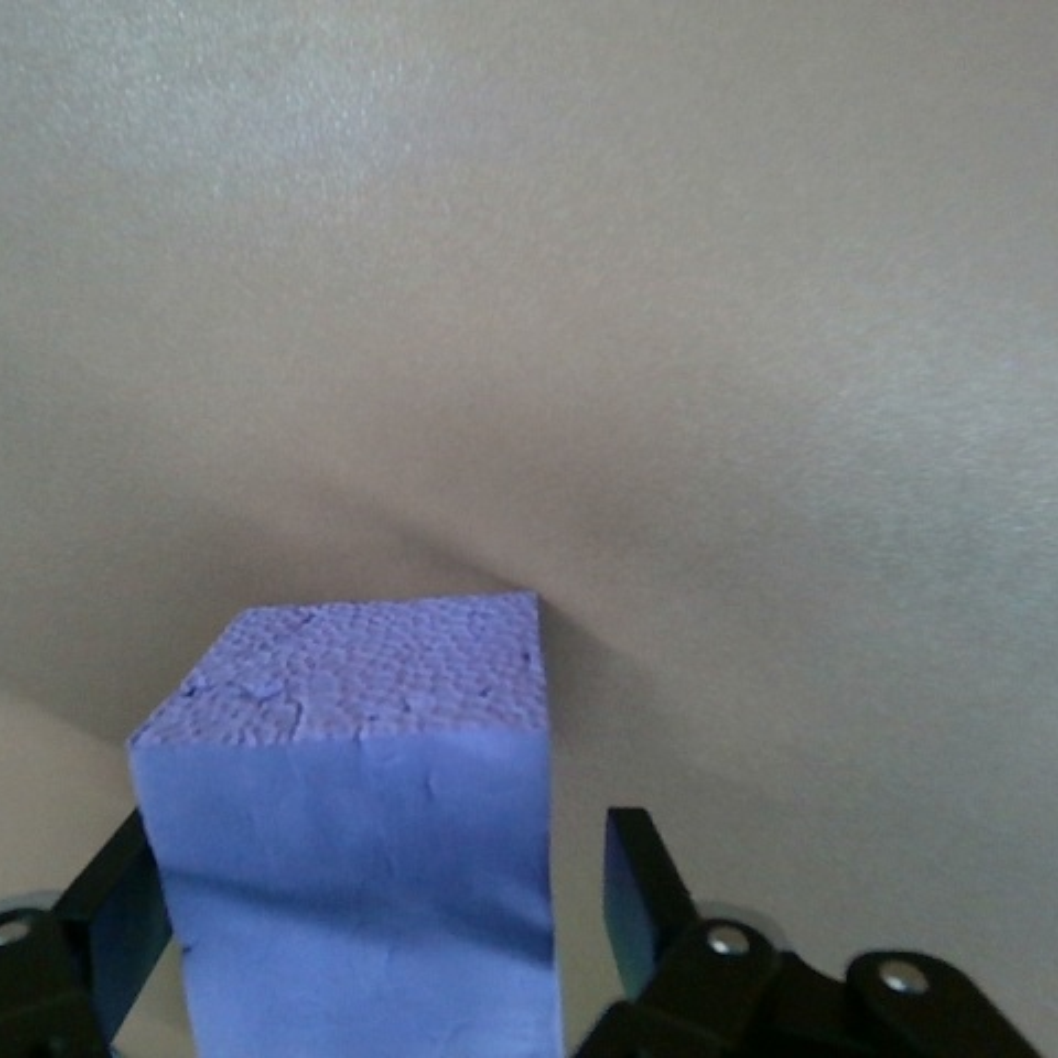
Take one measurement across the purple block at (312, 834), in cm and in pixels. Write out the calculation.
Actual span ≈ 5.8 cm
Edge pixels: (152, 842), (547, 824)
Span in the image = sqrt((547 - 152)^2 + (842 - 824)^2) = 395 px
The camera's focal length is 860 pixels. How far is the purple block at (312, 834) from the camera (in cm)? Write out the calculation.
Depth = focal length * actual span / span in the image = 860 * 5.8 / 395 = 12.6 cm
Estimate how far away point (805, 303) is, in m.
0.154
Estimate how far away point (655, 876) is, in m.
0.129
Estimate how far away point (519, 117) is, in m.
0.149
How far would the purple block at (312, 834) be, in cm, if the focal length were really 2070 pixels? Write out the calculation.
Depth = focal length * actual span / span in the image = 2070 * 5.8 / 395 = 30.4 cm
